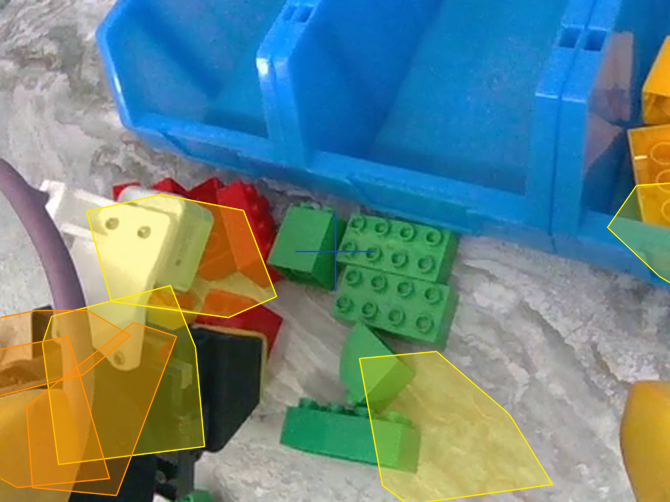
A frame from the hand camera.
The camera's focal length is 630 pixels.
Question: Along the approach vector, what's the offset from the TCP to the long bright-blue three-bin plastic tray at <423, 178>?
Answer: Approx. 230 mm.

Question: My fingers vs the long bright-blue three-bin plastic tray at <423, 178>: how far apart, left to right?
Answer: From here, 42 mm right.

